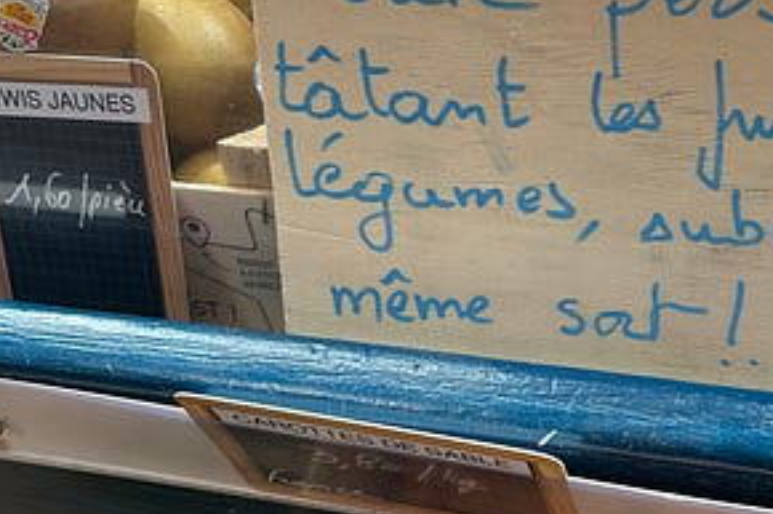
distance the price label holder seen at [385, 467] to the kiwi seen at [198, 62]: 15.8 cm
depth reading for the price label holder seen at [385, 467]: 69.4 cm
physical length of the price label holder seen at [385, 467]: 13.7 cm
estimated depth of the kiwi seen at [198, 62]: 72.2 cm
